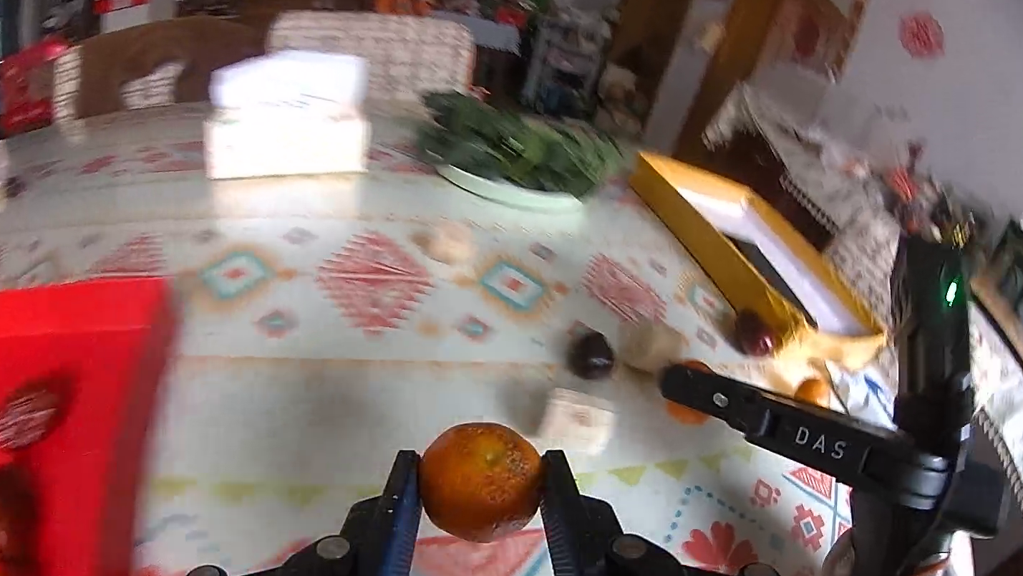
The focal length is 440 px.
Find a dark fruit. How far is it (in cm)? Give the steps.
Position in the image: (588, 358)
Opposite edges: (591, 331), (591, 379)
Size in the image = 379 - 331 = 48 px
Real size ~ 2.7 cm
Depth = focal length * real size / size in the image = 440 * 2.7 / 48 = 24.8 cm
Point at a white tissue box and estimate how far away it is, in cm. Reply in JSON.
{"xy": [282, 141], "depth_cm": 31.6}
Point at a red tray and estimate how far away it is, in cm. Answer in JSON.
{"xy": [103, 335], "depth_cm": 18.2}
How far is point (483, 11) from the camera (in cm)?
219.6
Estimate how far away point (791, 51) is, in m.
1.842
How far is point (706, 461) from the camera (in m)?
0.223
